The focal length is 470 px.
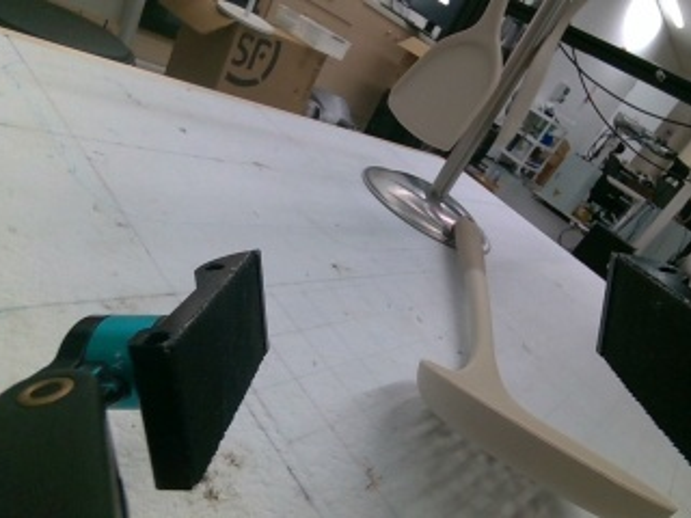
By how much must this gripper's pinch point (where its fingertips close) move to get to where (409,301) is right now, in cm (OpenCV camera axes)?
(2.0, 1.9, 18.0)

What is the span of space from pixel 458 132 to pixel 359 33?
111.87 inches

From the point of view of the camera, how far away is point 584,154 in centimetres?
429.4

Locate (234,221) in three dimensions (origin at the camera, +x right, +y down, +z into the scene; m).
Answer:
(-0.061, -0.021, 0.269)

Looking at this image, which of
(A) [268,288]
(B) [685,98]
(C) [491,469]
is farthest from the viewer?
(B) [685,98]

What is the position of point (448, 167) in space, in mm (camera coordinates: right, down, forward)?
(101, -90, 453)

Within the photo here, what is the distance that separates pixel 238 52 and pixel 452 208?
1.502 m

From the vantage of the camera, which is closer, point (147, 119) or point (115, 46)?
point (147, 119)

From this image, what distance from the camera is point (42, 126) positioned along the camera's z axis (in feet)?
0.841

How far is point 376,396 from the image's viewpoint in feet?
0.670

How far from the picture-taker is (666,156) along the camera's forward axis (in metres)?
3.409

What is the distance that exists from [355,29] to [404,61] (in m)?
0.535

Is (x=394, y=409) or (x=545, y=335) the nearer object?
(x=394, y=409)

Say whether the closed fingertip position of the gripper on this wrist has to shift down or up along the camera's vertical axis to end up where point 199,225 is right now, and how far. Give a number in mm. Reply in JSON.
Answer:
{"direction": "up", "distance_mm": 25}

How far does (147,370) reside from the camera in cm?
6.4

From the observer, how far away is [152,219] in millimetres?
235

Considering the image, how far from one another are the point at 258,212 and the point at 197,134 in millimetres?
94

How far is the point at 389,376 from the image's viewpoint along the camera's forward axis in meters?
0.220

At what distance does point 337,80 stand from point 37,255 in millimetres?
3097

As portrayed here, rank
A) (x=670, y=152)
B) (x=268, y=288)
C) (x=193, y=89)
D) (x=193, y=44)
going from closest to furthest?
(x=268, y=288)
(x=193, y=89)
(x=193, y=44)
(x=670, y=152)

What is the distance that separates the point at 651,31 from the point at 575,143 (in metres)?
1.143

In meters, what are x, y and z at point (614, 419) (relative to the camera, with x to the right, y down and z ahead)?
(0.176, 0.106, 0.291)

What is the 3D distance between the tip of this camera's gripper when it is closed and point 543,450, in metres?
0.075

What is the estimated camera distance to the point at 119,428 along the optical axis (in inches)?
4.97

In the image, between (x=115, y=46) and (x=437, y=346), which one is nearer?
(x=437, y=346)

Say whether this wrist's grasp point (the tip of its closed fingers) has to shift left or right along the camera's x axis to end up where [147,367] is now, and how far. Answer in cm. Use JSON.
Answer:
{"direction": "left", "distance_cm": 4.6}

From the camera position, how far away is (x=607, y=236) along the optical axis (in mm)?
2808
